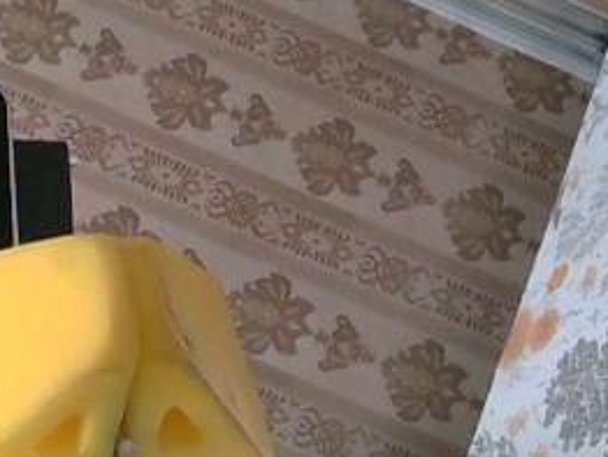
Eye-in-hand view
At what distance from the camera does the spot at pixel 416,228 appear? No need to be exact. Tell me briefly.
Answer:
About 77 cm.
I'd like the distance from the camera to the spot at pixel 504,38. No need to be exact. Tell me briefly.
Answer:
The spot at pixel 504,38 sits about 81 cm away.
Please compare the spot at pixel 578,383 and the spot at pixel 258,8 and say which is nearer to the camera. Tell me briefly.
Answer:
The spot at pixel 578,383 sits closer.
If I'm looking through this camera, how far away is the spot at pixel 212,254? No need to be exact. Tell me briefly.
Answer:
Roughly 74 cm.
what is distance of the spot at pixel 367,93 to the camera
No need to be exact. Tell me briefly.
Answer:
About 78 cm from the camera.
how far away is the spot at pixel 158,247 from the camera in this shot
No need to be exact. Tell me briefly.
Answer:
Estimated at 10 cm.
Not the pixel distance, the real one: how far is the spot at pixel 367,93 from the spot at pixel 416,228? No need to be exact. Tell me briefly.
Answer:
Best guess: 12 cm.
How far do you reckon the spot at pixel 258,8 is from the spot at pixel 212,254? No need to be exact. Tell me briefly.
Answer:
Just about 22 cm.
